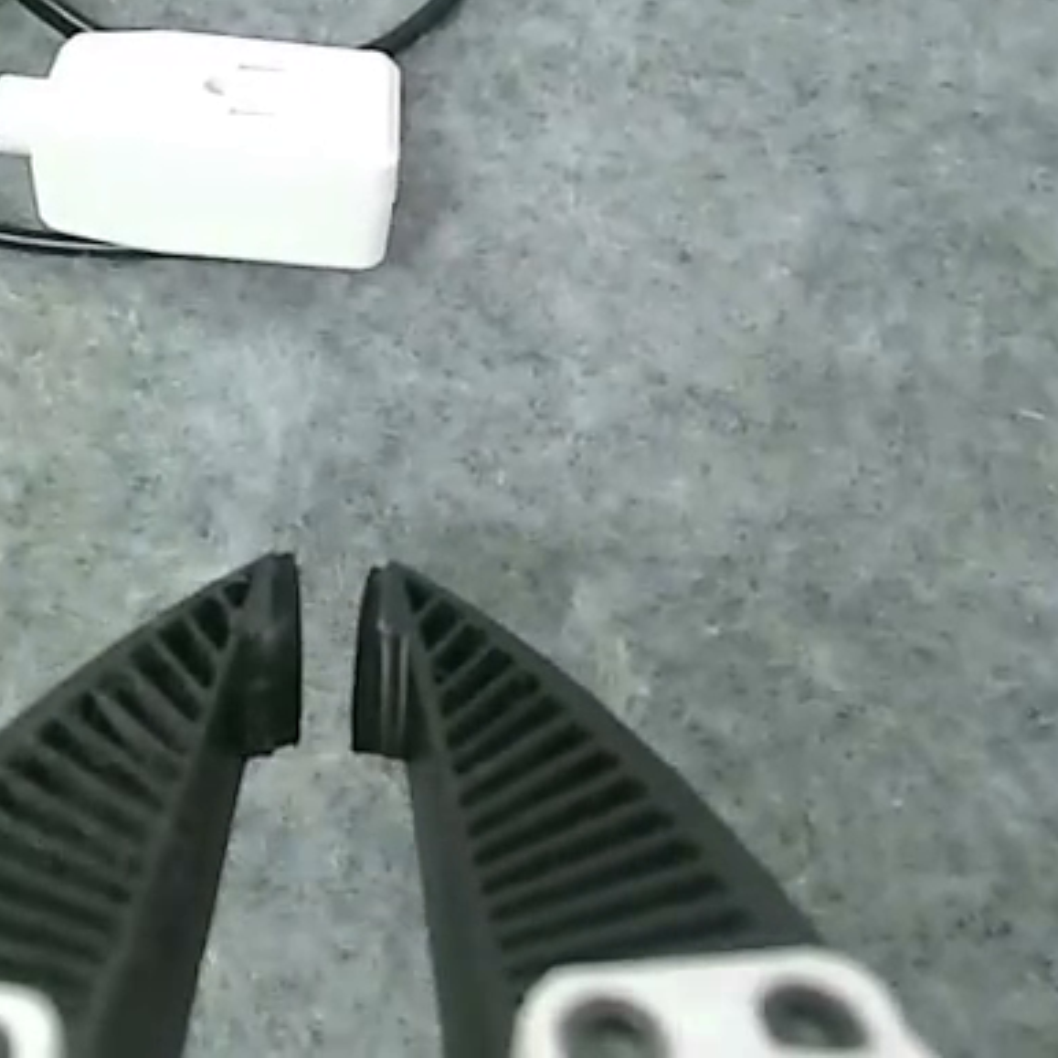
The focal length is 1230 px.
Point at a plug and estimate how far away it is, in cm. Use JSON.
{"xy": [201, 146], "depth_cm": 16.8}
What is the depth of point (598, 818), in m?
0.09
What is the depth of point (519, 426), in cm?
18.0
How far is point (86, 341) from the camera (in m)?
0.18
